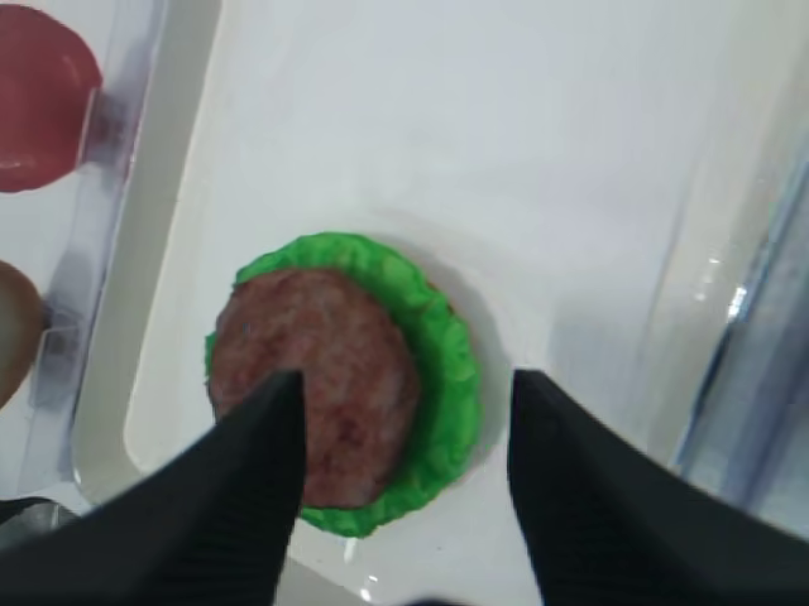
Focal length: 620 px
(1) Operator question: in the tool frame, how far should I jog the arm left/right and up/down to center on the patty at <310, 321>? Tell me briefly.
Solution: Shift 1.3 inches left and 1.0 inches down.
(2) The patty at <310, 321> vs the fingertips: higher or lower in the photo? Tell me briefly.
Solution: The patty at <310, 321> is higher in the photo.
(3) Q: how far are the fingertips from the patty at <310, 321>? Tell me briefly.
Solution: 4.0 inches in a straight line.
